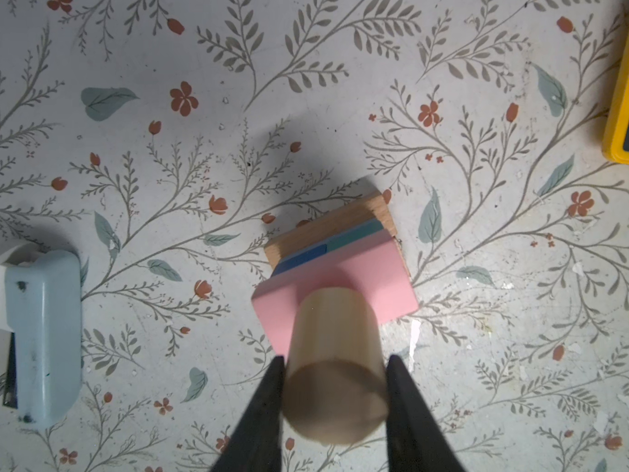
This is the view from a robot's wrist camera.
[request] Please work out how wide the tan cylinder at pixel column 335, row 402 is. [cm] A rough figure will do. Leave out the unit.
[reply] 3
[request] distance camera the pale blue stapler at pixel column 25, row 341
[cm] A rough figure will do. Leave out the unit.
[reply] 17
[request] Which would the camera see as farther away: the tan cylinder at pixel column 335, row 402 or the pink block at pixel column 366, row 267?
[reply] pink block
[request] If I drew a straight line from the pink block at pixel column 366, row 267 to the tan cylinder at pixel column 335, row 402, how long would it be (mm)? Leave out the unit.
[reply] 46
